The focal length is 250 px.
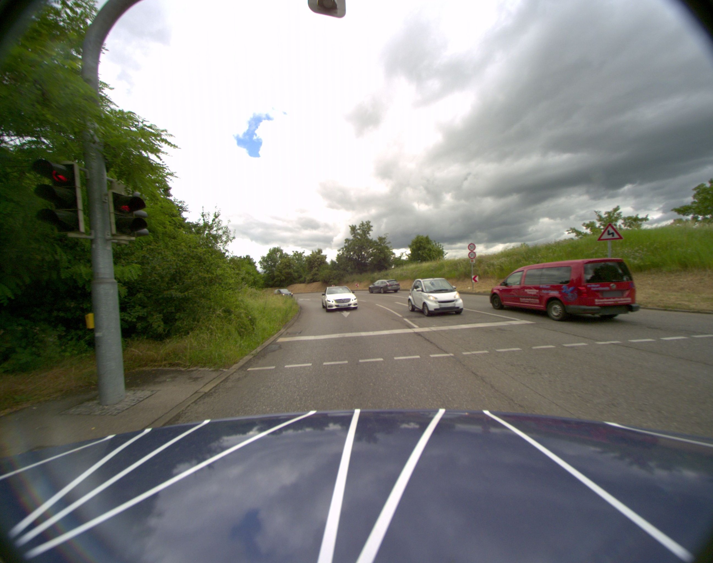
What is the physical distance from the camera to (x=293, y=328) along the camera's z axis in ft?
33.2

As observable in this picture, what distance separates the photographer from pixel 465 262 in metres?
25.1

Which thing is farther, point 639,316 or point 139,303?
point 639,316

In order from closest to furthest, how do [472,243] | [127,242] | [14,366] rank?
[127,242], [14,366], [472,243]

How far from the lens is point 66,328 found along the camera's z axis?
4897 millimetres

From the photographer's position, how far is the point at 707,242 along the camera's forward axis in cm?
1213

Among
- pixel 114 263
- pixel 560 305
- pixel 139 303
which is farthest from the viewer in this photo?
pixel 560 305

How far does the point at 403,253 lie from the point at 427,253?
14.3ft

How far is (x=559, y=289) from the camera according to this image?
7.36m

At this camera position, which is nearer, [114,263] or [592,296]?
[114,263]

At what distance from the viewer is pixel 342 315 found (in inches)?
513

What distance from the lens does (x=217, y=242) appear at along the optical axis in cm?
867

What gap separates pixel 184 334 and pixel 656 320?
35.8 ft

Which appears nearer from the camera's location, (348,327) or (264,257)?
(348,327)

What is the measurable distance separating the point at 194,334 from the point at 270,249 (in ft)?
192

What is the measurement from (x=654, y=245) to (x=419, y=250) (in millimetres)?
33364

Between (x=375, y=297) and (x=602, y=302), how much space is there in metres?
16.8

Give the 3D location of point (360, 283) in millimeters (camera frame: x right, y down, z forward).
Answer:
(431, -218, 43469)

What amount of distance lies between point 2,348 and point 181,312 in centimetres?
240

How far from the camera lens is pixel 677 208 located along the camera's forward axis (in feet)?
80.0

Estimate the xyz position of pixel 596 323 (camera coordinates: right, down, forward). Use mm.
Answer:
(6041, 1001, 6341)

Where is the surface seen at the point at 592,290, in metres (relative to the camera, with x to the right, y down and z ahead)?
(5.99, 0.15, 6.38)

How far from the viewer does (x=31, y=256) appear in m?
3.43
